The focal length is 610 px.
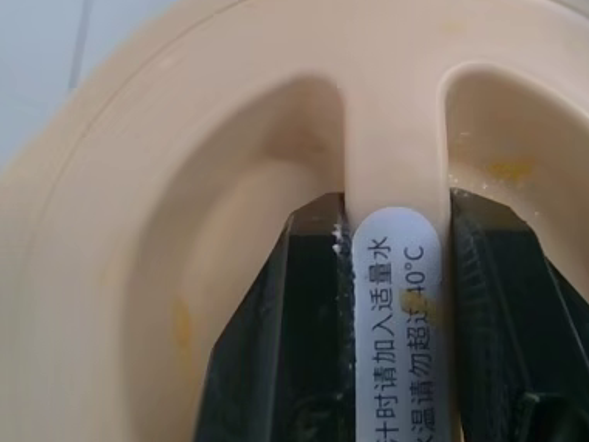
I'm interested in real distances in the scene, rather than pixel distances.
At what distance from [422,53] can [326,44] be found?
16 mm

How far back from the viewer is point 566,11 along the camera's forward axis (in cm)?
10.3

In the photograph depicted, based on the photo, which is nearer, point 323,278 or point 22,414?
point 323,278

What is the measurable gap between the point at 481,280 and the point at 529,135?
45mm

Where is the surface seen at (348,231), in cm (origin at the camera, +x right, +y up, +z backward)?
(0.8, -0.1, -8.7)

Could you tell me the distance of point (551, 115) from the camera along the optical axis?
0.10 m

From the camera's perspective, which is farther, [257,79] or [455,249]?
[257,79]

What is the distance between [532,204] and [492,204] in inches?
1.06

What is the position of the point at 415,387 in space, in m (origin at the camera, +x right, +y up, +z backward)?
(0.015, -0.021, -0.078)

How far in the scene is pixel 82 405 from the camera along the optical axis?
0.09 m

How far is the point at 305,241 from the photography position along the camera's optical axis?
0.259 feet

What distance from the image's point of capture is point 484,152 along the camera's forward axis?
0.11 metres

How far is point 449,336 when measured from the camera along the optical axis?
0.262 ft

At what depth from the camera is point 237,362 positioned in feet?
0.22

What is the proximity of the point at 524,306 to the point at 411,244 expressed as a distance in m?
0.02

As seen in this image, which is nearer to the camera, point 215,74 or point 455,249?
point 455,249

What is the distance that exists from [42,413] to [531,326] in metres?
0.07

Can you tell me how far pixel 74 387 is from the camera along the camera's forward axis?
9.2cm

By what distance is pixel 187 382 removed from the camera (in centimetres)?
10.4

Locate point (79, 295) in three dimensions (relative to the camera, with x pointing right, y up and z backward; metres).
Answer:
(-0.032, -0.011, -0.096)

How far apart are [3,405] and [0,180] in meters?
0.04
